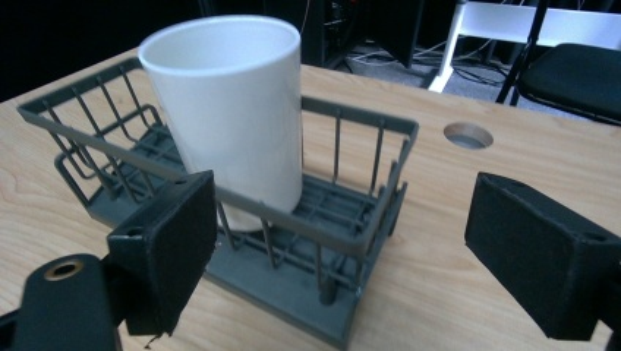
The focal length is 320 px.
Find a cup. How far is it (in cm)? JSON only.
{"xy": [220, 60], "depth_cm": 18.0}
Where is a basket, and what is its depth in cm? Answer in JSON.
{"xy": [136, 165], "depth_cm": 16.5}
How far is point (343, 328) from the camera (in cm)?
17.3
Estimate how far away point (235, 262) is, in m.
0.209
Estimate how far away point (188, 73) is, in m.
0.120
